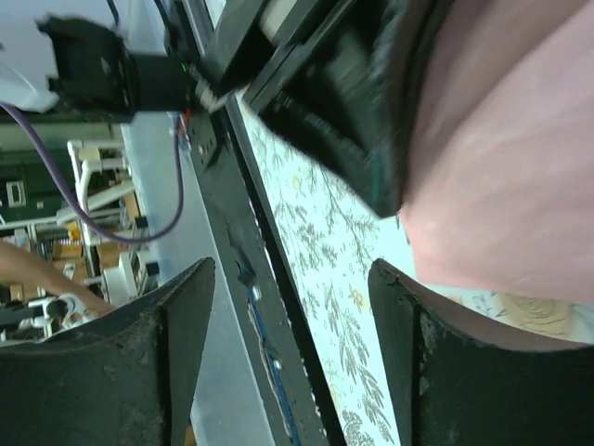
Tell me how far it is between point 305,163 and point 561,228. [centimeters] Answer: 16.4
Tell me how far it is between point 182,139 and point 87,265. [centimeters] Answer: 330.7
Tell me how far it is between point 592,287 and point 165,311. [centimeters] Answer: 13.8
How far is point 165,311 from where the picture was taken, in centimeters? Answer: 9.2
Can you tell if point 561,228 is more than 6cm away from the camera? Answer: Yes
Estimate the distance between the camera and point 182,139. [centimeters] Answer: 47.9
